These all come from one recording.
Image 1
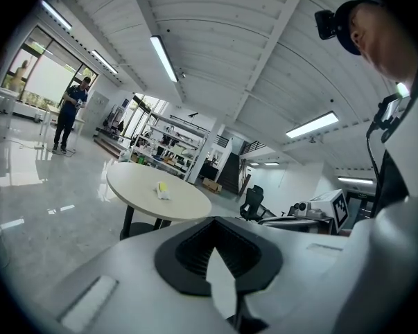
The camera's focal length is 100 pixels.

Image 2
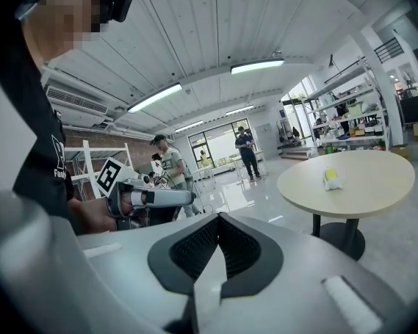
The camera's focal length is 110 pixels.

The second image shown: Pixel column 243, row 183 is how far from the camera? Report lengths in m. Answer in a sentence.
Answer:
It's 3.36 metres away.
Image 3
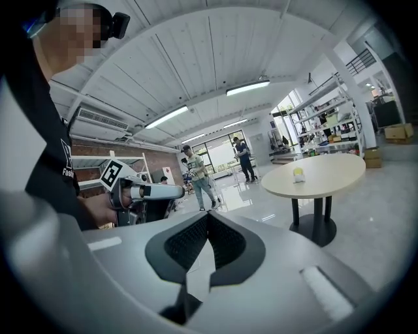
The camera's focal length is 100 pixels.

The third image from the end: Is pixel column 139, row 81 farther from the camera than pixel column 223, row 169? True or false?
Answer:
false
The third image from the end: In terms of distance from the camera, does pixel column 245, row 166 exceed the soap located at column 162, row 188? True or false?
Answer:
true
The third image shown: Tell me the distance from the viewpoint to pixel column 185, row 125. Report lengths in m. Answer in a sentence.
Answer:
It's 3.79 metres away.
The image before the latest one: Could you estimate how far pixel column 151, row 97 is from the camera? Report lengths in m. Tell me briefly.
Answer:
Close to 1.76 metres.
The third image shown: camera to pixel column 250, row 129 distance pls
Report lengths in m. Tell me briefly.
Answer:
Estimated at 4.83 metres.
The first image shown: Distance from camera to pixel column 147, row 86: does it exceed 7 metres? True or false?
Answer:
false
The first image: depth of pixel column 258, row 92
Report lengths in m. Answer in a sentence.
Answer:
It's roughly 1.79 metres from the lens.
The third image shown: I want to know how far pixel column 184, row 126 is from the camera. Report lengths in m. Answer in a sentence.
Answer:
The camera is 3.85 metres from pixel column 184, row 126.
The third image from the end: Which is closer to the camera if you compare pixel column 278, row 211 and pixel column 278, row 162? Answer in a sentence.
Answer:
Pixel column 278, row 211 is closest.
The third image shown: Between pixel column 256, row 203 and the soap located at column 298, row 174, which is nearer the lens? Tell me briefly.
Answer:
the soap located at column 298, row 174
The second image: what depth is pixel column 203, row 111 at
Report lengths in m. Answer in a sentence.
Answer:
I'd say 3.77 metres.
